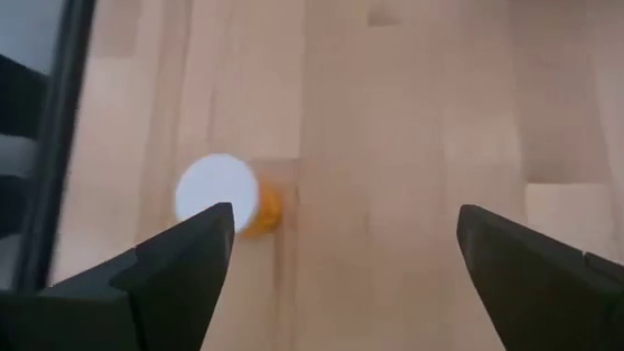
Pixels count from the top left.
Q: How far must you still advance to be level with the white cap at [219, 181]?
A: 7.1 centimetres
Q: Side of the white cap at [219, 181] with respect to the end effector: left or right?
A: Left
